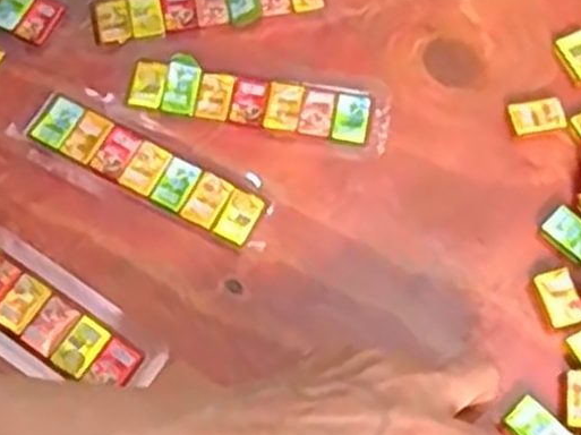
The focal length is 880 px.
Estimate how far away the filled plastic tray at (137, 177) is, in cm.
42.7
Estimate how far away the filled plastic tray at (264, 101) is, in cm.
43.9
